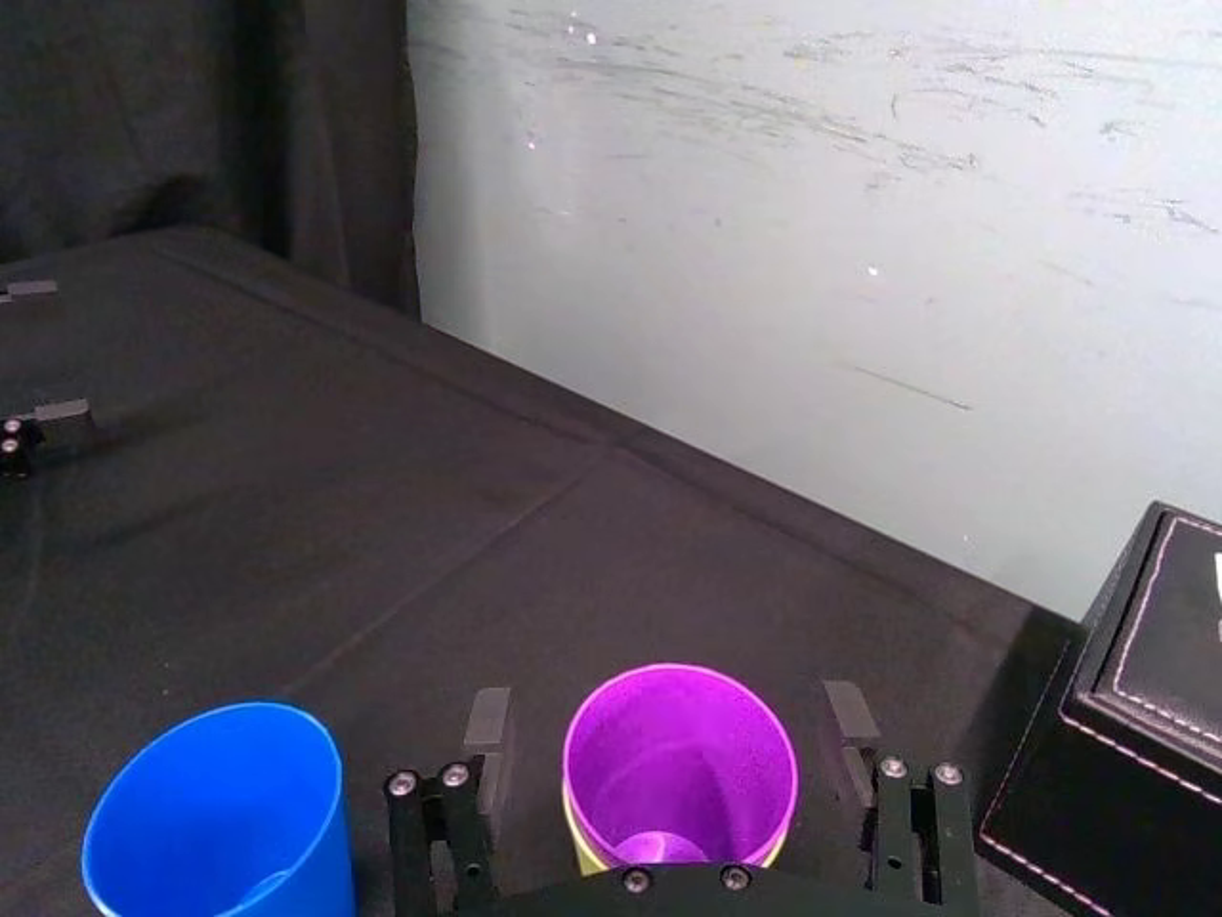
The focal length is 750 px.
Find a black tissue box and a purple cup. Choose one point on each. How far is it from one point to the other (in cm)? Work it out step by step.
Black tissue box: at (1104, 810), depth ≈ 23.4 cm
Purple cup: at (680, 763), depth ≈ 24.7 cm
Offset in the image plane ≈ 13.3 cm
Depth offset = 24.7 - 23.4 = 1.3 cm
Straight-line distance = √(offset in the image plane² + depth offset²) = √(13.3² + 1.3²) = 13.4 cm
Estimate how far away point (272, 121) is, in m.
0.767
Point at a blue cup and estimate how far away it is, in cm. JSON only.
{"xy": [222, 820], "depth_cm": 23.9}
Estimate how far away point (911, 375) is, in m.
0.640
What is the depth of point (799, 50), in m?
0.582
